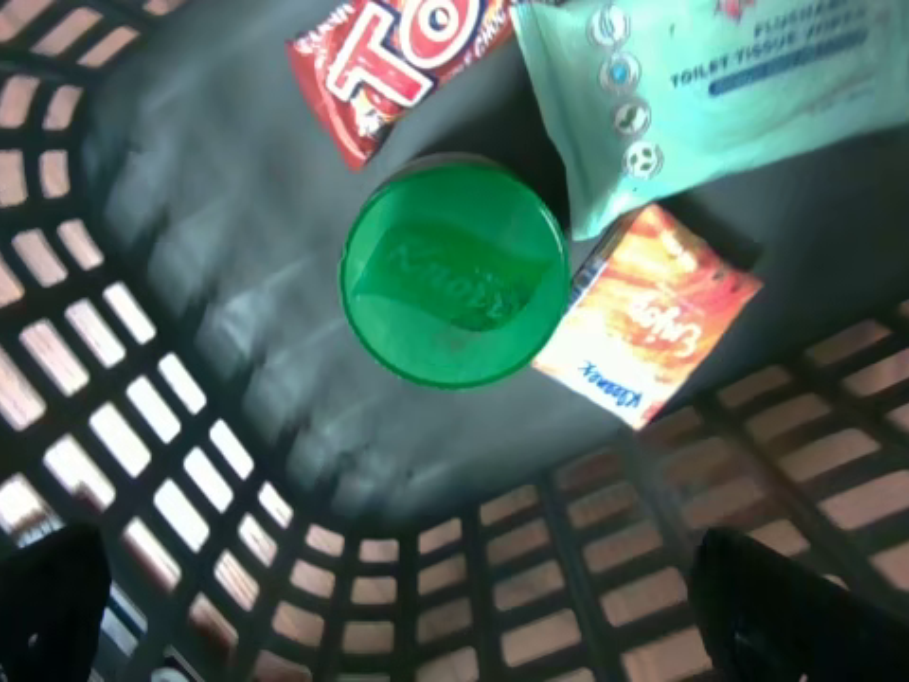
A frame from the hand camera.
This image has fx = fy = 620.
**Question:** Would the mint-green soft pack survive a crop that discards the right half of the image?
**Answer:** no

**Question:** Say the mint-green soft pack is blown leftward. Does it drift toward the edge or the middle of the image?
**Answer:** the middle

